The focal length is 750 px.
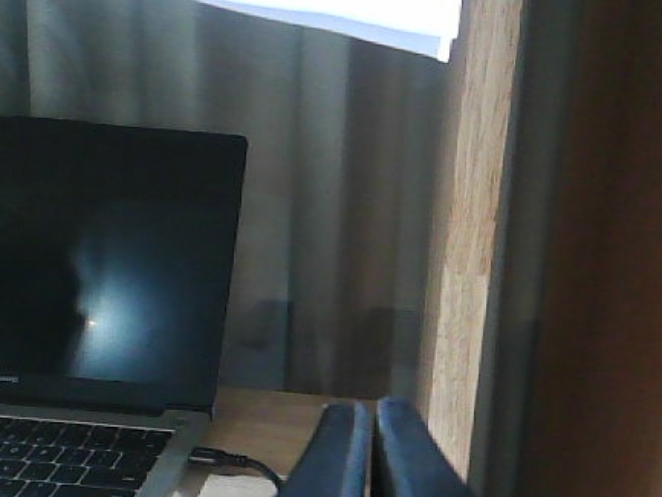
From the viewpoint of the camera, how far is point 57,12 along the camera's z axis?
0.659 meters

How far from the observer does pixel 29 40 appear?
66.3 centimetres

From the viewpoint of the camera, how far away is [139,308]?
0.574 metres

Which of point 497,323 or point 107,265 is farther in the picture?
point 497,323

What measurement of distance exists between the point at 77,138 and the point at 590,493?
1.593 ft

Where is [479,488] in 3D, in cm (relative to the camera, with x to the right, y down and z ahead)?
(14.1, 22.8, 70.9)

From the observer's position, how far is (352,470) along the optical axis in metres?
0.093

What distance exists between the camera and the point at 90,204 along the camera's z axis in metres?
0.594

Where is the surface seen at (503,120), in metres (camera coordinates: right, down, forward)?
(0.063, -0.047, 0.277)

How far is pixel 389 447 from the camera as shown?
0.325ft

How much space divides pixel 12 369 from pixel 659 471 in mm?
452

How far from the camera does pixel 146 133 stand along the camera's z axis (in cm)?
61.0

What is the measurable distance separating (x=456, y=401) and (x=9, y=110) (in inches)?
20.41

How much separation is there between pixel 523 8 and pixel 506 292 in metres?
0.443

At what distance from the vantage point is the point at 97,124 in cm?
61.7

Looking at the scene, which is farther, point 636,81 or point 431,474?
point 636,81

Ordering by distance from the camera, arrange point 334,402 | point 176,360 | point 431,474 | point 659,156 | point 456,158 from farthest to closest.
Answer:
1. point 334,402
2. point 176,360
3. point 659,156
4. point 456,158
5. point 431,474

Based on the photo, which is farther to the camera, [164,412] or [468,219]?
[164,412]

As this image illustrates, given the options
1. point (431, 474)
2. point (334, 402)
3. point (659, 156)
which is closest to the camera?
point (431, 474)

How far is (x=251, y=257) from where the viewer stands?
2.210 feet

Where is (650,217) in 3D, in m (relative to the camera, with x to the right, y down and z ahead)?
(0.215, -0.021, 0.503)

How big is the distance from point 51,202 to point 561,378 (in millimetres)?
455
